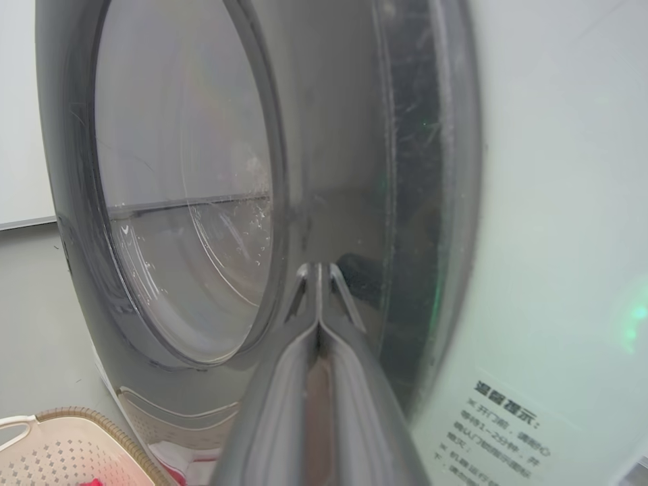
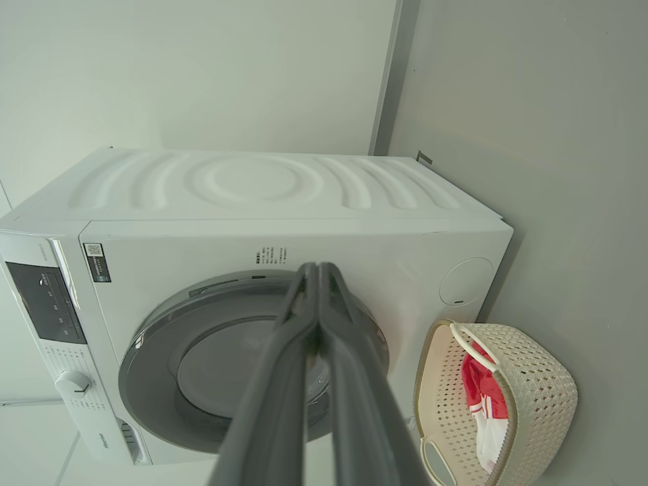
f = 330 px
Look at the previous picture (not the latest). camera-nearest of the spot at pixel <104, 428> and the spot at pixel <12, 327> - the spot at pixel <104, 428>
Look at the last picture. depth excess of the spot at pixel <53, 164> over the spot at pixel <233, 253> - 31.5 cm
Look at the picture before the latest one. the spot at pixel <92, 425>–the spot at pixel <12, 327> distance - 47.6 cm
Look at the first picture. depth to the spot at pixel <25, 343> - 60.9 cm
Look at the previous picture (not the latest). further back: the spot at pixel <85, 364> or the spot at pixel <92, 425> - the spot at pixel <85, 364>
